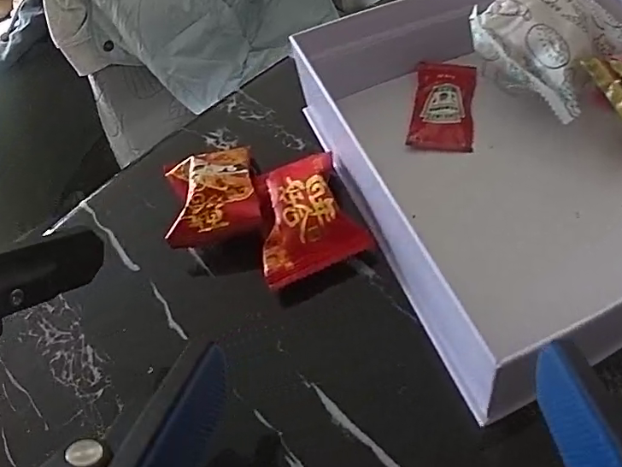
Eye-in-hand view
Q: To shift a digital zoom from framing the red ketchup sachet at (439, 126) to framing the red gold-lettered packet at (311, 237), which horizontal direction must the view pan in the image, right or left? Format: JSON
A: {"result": "left"}
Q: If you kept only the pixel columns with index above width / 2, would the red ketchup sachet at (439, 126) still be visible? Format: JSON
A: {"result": "yes"}
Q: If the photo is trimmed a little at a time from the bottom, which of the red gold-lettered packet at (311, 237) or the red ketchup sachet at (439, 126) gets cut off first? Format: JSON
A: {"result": "the red gold-lettered packet"}
